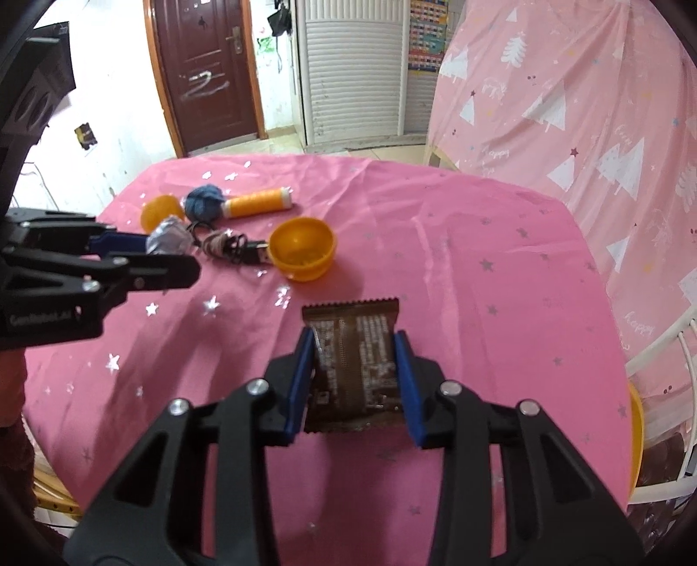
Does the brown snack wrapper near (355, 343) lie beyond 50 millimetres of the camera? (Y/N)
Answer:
Y
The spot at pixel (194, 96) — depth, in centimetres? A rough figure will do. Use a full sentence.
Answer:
From the viewpoint of this photo, the spot at pixel (194, 96) is 167 centimetres away.
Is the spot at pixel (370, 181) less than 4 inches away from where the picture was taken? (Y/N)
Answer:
N
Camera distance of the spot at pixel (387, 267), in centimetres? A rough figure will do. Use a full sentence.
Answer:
Looking through the camera, the spot at pixel (387, 267) is about 17 centimetres away.
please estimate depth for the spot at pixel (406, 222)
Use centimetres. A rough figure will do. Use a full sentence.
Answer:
The camera sees the spot at pixel (406, 222) at a depth of 20 centimetres.
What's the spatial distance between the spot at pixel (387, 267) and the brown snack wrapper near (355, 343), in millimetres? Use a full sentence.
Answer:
The vector from the spot at pixel (387, 267) to the brown snack wrapper near (355, 343) has a length of 73 millimetres.
